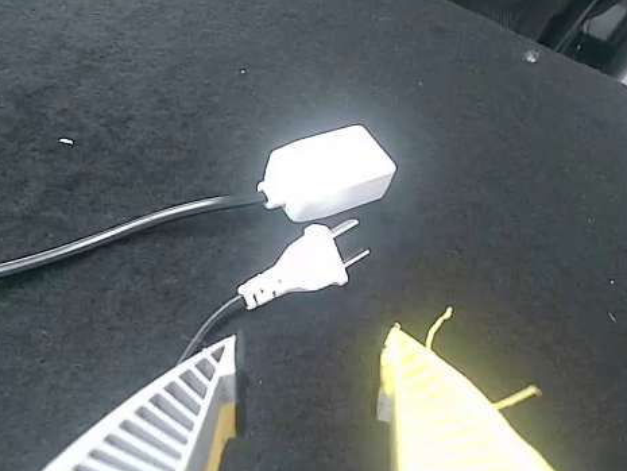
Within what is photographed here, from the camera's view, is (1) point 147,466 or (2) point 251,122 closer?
(1) point 147,466

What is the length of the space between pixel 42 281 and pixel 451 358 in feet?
0.473

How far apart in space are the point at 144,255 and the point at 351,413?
89 millimetres

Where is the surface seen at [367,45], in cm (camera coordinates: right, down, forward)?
(2.9, -10.1, 32.8)

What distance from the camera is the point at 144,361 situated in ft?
0.628

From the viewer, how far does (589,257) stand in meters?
0.280

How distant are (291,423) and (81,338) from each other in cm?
7.1

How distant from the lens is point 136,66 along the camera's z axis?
0.879ft

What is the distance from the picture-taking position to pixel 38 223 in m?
0.208

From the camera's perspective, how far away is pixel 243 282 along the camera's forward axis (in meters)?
0.218

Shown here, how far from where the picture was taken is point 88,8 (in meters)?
0.281

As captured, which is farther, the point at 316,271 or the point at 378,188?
the point at 378,188

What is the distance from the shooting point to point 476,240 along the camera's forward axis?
0.266 meters

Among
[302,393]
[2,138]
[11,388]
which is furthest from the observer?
[2,138]

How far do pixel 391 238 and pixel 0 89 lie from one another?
165mm

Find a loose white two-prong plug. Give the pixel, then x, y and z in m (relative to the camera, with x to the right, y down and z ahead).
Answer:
(304, 267), at (-0.003, 0.011, 0.216)

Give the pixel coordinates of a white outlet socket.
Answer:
(328, 172)

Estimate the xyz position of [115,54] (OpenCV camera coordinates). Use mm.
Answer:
(-87, -79, 268)

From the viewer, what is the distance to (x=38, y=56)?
254mm
